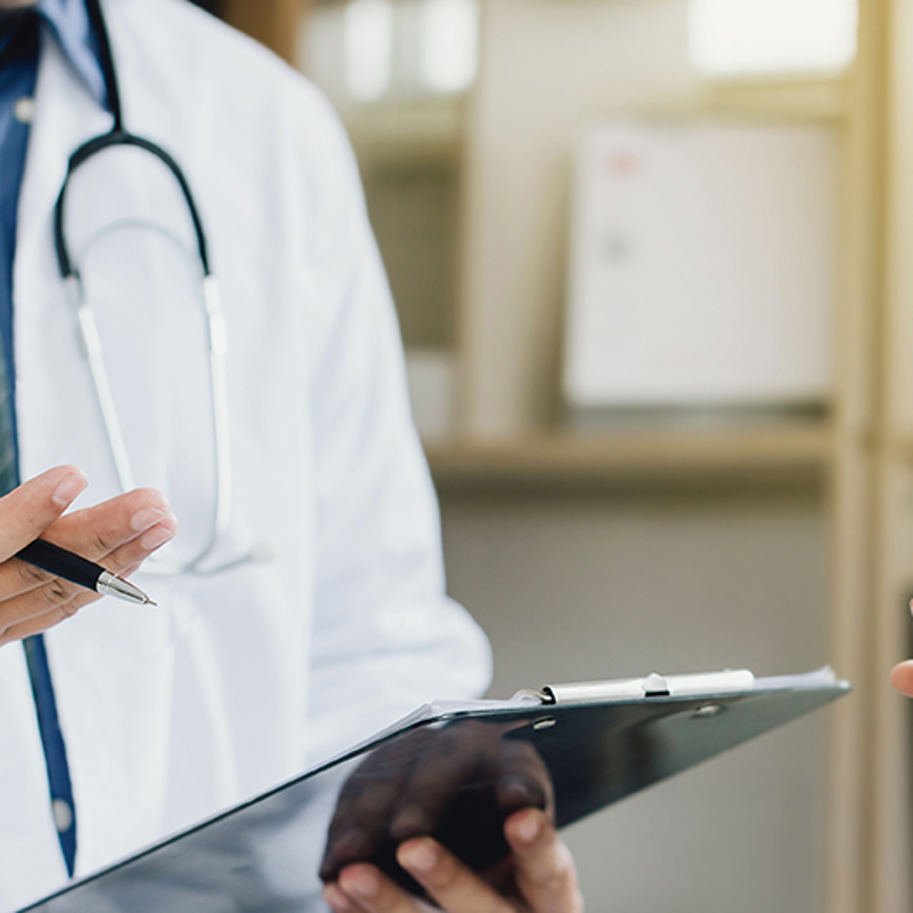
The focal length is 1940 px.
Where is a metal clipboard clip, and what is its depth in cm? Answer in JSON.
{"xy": [643, 687], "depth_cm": 72.6}
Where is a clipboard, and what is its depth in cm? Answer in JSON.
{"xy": [410, 800], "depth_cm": 80.2}
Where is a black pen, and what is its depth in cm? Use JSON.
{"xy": [32, 551], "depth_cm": 68.8}
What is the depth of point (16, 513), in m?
0.67
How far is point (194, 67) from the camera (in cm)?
113.9
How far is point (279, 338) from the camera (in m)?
1.10
